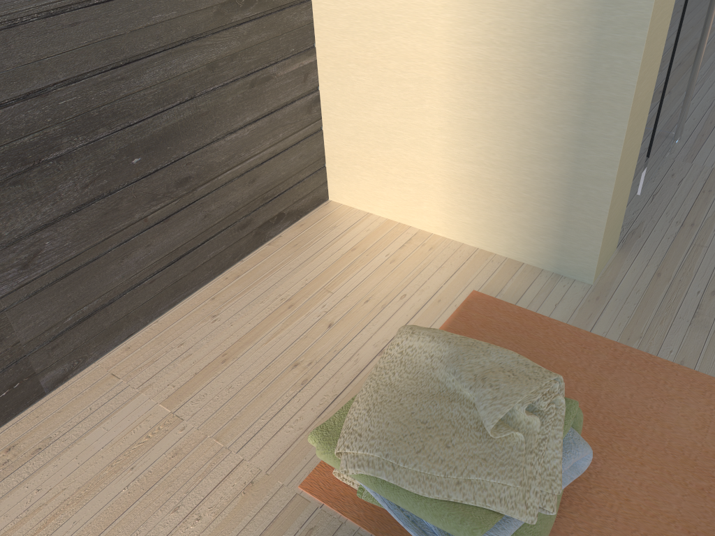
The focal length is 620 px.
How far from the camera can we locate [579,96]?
1.40m

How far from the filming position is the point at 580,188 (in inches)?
59.4

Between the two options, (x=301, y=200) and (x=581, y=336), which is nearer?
(x=581, y=336)

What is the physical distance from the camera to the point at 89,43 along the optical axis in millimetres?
1221

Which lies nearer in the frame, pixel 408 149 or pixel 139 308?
pixel 139 308

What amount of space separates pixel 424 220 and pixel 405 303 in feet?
1.18

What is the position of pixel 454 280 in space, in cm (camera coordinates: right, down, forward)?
(26, 3, 167)

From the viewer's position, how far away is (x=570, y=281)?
1643 mm

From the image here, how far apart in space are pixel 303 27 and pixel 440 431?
1.18 metres

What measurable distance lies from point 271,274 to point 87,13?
2.60 ft

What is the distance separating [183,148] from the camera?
1498 millimetres

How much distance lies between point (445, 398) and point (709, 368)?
0.66 m

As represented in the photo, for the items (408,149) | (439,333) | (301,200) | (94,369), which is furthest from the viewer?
(301,200)

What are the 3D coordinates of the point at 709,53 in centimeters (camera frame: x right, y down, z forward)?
(174, -106, 307)

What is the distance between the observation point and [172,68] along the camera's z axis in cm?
140

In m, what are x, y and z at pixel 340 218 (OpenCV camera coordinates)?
(-0.05, -0.16, 1.96)

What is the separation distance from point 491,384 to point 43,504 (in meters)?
0.87

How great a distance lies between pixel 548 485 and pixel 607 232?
79cm

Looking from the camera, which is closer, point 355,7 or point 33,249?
point 33,249

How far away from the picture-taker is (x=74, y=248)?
4.39ft

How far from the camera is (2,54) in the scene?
43.3 inches

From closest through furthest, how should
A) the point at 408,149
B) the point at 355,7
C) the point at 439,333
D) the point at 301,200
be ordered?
the point at 439,333
the point at 355,7
the point at 408,149
the point at 301,200

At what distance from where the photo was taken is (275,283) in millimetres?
1700
